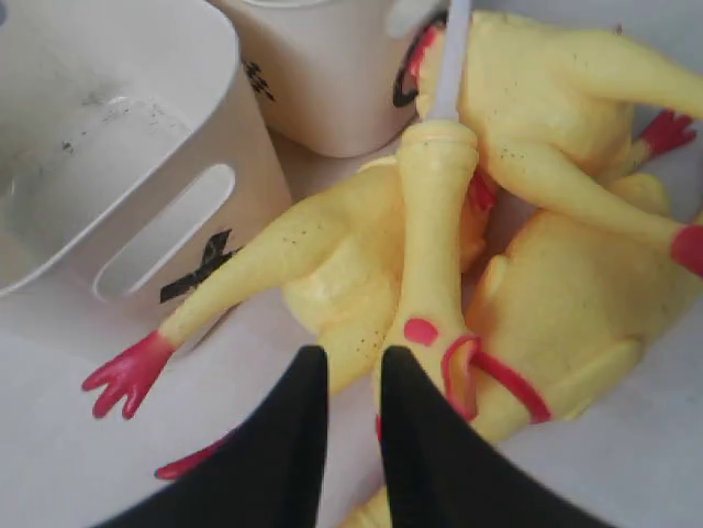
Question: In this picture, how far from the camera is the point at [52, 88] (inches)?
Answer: That's 16.6 inches.

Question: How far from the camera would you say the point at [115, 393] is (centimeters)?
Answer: It's about 22.9 centimeters away.

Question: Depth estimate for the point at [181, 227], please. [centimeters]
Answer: Estimated at 38.5 centimeters.

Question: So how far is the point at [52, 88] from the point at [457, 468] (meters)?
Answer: Estimated: 0.451 meters.

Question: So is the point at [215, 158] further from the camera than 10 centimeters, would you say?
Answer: Yep

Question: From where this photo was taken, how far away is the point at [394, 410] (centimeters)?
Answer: Around 9.4 centimeters.

